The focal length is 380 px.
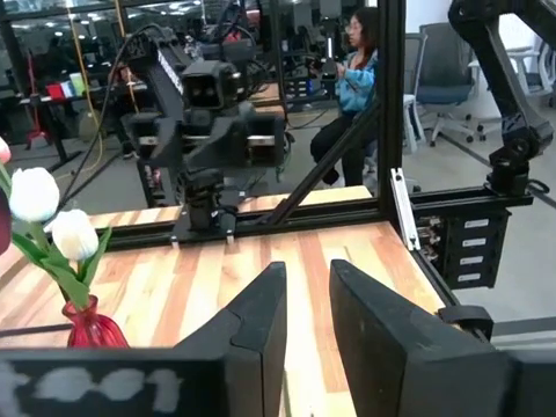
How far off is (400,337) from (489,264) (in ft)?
2.723

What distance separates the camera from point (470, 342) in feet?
0.199

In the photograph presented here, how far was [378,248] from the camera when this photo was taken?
2.132ft

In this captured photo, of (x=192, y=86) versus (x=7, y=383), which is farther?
(x=192, y=86)

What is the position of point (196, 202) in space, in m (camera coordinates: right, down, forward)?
(-0.154, -0.012, 0.709)

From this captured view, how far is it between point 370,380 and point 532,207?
2.991 metres

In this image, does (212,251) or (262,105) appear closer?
(212,251)

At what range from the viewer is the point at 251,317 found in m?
0.070

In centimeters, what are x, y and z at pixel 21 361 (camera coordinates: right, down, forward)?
(-2.4, 1.4, 3.4)

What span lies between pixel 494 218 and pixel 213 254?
0.546 m

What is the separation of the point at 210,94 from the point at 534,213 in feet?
8.859

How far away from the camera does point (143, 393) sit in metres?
0.035

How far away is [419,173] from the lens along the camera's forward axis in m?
3.100

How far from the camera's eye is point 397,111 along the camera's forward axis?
650mm

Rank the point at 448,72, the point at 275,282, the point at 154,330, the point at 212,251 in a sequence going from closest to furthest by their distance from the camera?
the point at 275,282, the point at 154,330, the point at 212,251, the point at 448,72

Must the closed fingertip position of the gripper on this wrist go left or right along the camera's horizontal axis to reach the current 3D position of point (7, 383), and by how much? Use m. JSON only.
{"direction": "left", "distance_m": 0.035}

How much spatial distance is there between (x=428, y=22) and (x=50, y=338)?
3.672m

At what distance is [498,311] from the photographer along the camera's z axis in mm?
1712

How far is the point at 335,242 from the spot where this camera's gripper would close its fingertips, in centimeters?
58.5

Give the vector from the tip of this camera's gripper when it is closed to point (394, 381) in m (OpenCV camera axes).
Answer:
(0.010, 0.009, -0.047)

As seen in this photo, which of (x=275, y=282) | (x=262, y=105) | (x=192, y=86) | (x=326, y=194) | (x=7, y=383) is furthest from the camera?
(x=262, y=105)

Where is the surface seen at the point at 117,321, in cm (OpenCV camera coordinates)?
(-23.7, 16.7, 54.8)

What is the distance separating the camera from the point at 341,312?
0.091 meters

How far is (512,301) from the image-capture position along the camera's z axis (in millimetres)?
1757

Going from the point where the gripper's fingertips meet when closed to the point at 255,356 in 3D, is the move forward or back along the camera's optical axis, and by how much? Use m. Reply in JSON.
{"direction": "back", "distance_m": 0.054}

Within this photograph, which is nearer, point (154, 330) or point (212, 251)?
point (154, 330)

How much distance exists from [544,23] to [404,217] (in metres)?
0.379
